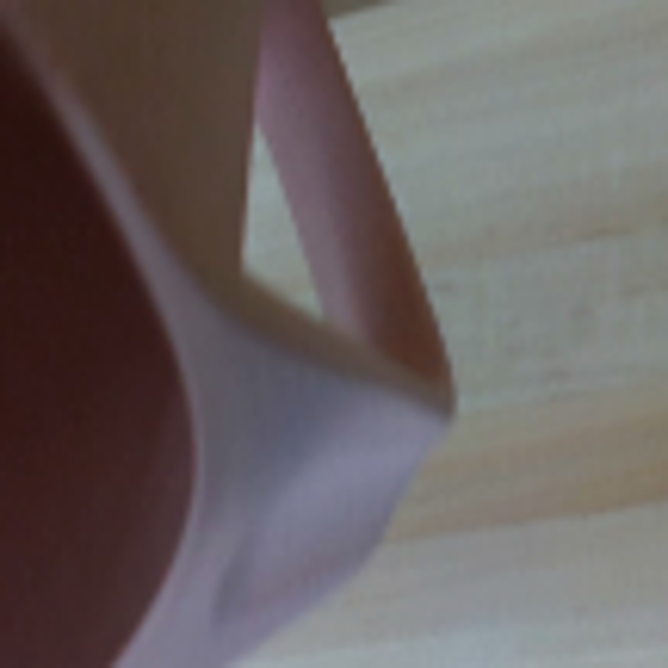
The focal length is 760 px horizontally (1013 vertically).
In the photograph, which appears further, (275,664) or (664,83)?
(275,664)

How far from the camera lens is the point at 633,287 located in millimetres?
177

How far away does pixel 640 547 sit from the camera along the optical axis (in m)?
0.220

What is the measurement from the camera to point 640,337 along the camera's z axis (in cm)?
18.4

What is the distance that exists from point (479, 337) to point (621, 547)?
7.4 centimetres

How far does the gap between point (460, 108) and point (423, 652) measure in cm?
14.1

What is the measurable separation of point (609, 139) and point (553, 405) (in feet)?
0.185

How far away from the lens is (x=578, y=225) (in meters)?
0.169

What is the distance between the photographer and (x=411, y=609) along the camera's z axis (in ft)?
0.766

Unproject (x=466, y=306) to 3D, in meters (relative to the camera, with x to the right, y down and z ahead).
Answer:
(0.031, -0.005, 0.180)

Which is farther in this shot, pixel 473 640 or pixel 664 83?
pixel 473 640

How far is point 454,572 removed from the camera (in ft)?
0.740

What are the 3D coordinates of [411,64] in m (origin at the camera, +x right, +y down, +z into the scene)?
(0.015, -0.040, 0.152)

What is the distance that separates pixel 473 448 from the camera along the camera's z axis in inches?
7.95

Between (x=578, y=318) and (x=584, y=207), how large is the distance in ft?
0.077

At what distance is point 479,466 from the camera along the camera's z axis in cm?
20.5

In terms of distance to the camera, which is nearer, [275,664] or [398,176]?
[398,176]

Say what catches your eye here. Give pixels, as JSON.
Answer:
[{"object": "pink mug", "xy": [132, 392]}]
